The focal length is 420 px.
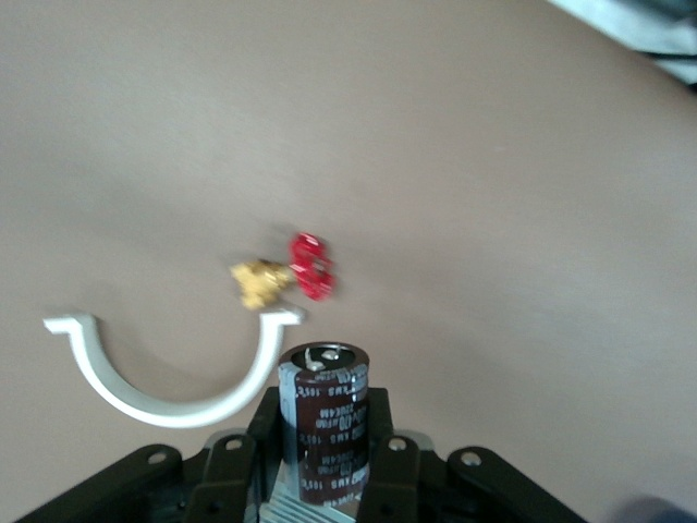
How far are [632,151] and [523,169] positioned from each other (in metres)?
0.088

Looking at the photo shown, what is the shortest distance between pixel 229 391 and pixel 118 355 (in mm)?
99

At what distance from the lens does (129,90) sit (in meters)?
0.327

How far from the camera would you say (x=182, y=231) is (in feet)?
1.120

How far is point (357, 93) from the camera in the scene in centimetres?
32.8

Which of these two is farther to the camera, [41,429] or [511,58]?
[41,429]

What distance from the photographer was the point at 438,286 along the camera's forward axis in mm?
348

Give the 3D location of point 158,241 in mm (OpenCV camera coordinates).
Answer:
(-158, -20, 342)

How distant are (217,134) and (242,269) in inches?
4.29

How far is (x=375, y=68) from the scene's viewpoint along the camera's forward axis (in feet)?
1.067

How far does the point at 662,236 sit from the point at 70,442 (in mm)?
533

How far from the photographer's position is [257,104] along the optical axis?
1.078 feet

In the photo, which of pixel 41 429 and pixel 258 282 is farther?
pixel 41 429

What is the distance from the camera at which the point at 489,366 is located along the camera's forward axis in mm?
358

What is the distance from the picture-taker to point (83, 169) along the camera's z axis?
335 millimetres

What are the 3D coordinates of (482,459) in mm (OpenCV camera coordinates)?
(34, 50, 108)
